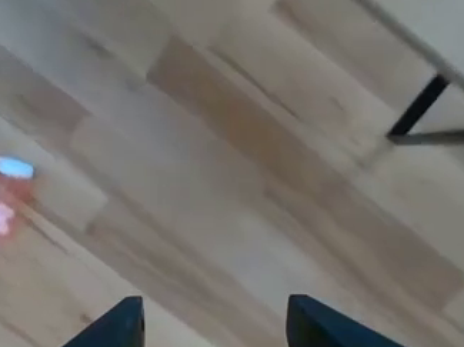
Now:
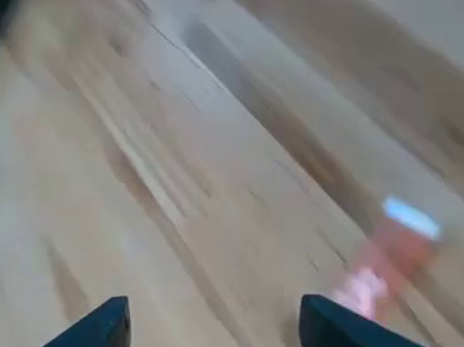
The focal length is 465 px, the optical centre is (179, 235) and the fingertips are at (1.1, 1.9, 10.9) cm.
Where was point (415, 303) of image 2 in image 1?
[32, 217]
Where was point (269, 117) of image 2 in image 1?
out of view
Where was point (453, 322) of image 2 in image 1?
[55, 223]
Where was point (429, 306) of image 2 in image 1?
[39, 217]
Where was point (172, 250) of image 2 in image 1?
out of view
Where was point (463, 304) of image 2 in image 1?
[55, 212]
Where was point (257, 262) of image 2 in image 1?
out of view
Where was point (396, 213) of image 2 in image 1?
[7, 162]
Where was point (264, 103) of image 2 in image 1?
out of view
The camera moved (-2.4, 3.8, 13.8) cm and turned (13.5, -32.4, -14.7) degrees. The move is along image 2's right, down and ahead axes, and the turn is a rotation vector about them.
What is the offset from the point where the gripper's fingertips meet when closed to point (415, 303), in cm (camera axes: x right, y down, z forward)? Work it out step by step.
Match in image 1: (32, 217)
Lens distortion: small
Corrected for the turn = (32, 217) rotated by (-13.5, 32.4, 14.7) degrees = (295, 327)
Shift in x = 295 - 415 = -120 px
Pixels from centre = 295 - 179 = 116 px
Depth = (focal length * move right - pixels from centre * move ahead) / shift = (465 * (-2.4) - 116 * 13.8) / (-120) = (-1116 - 1600.8) / (-120) = -2716.8 / (-120) = 22.6 cm
Right of the camera = (x - centre x) * depth / focal length = (415 - 179) * 22.6 / 465 = 11.5 cm
Down from the camera = (y - centre y) * depth / focal length = (303 - 235) * 22.6 / 465 = 3.3 cm
Offset = (right, down, depth) - fingertips = (11.5, 3.3, 22.6) - (1.1, 1.9, 10.9) = (10.4, 1.4, 11.7) cm
Is that point where the fingertips would close? no
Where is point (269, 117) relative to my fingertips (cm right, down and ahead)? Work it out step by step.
Match in image 1: out of view, so can't triangulate
Depth by eye ≈ 28.2 cm
Right of the camera = (x - centre x) * depth / focal length = (269 - 179) * 28.2 / 465 = 5.5 cm
Down from the camera = (y - centre y) * depth / focal length = (117 - 235) * 28.2 / 465 = -7.2 cm
Offset = (right, down, depth) - fingertips = (5.5, -7.2, 28.2) - (1.1, 1.9, 10.9) = (4.4, -9.1, 17.3) cm
Is that point where the fingertips would close? no
